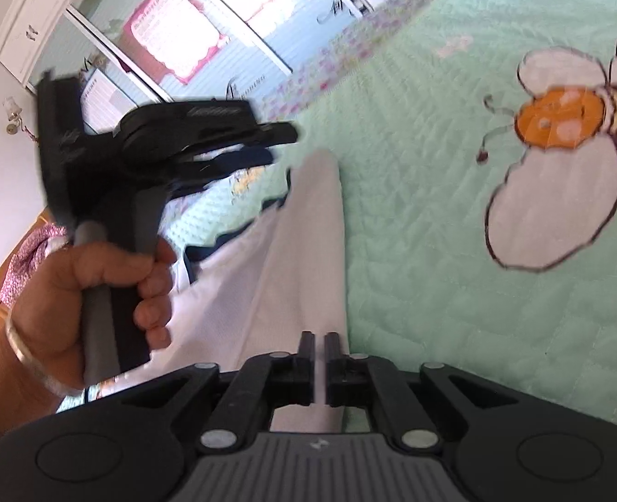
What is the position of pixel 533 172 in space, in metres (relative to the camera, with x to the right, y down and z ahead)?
(0.104, -0.037, 0.132)

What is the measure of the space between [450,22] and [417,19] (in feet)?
0.293

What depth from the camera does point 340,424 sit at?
0.113 m

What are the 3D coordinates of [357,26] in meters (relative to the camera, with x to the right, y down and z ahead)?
(0.146, -0.709, 0.910)

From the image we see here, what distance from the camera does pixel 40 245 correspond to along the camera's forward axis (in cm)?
109.7

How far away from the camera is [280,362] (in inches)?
3.83

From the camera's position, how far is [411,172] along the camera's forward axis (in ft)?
0.672

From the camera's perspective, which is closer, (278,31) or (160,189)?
(160,189)

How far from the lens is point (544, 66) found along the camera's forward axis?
0.547 feet

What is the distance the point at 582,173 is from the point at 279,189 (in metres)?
0.297

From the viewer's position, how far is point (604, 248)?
0.086 metres

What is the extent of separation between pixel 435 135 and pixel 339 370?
0.179 m

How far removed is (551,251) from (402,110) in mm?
211

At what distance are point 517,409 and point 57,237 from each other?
154.0 centimetres

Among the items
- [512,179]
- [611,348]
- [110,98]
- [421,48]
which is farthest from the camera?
[110,98]

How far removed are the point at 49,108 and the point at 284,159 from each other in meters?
0.307

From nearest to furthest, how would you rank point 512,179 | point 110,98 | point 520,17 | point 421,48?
point 512,179, point 520,17, point 421,48, point 110,98

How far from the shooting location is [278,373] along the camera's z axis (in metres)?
0.095

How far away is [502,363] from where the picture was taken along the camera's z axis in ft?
0.311

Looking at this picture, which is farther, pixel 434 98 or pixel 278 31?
pixel 278 31

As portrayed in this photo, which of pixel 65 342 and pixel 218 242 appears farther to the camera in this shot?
pixel 218 242

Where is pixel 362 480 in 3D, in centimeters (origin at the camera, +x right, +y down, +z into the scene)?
(0.8, 3.7, 4.6)

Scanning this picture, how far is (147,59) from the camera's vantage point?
1814mm
